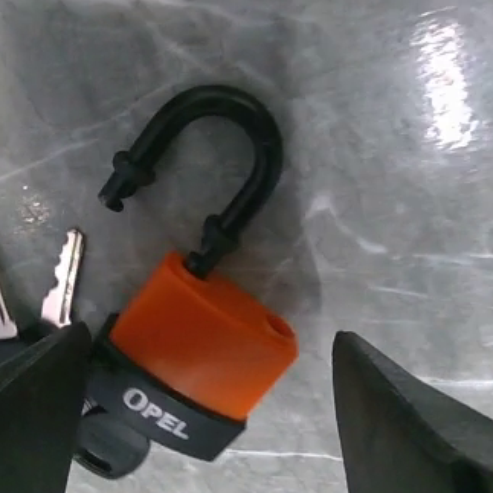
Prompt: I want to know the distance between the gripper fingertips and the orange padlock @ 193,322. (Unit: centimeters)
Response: Approximately 1.0cm.

